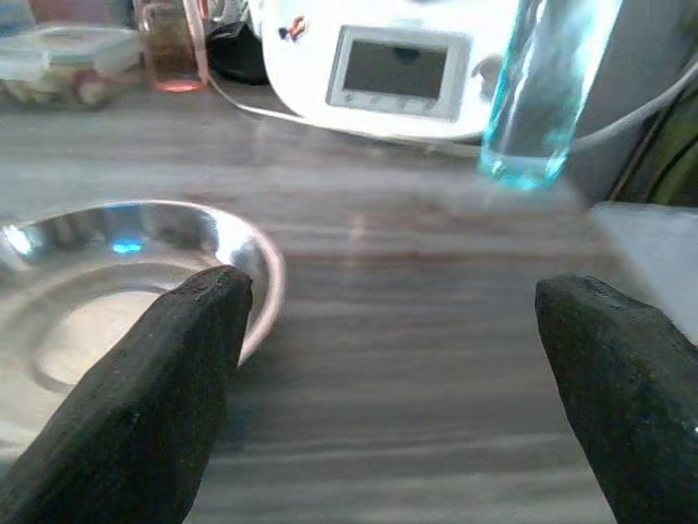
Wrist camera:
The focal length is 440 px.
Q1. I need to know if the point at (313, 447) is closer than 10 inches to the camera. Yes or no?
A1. yes

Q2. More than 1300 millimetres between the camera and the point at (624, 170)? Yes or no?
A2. no

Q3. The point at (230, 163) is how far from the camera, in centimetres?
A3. roughly 33.9 centimetres

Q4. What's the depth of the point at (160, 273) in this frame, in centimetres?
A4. roughly 21.8 centimetres

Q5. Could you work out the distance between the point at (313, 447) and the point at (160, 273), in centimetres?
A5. roughly 11.9 centimetres

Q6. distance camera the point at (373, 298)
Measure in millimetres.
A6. roughly 218 millimetres

